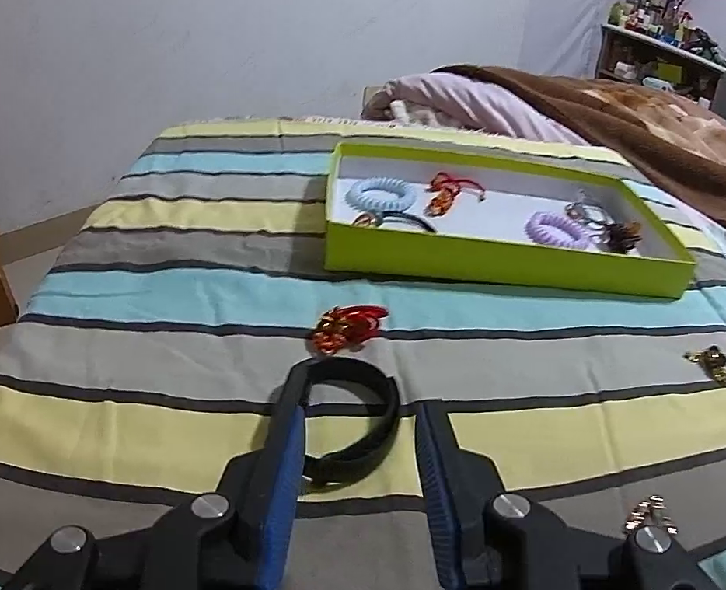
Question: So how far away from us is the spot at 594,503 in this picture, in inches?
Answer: Its depth is about 7.1 inches.

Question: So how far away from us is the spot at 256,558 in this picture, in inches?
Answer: Its depth is about 2.8 inches.

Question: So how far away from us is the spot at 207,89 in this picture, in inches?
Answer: Its depth is about 47.7 inches.

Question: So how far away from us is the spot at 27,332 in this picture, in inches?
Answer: Its depth is about 8.9 inches.

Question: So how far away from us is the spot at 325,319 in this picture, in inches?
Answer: Its depth is about 9.8 inches.

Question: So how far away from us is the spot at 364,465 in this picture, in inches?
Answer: Its depth is about 7.3 inches.

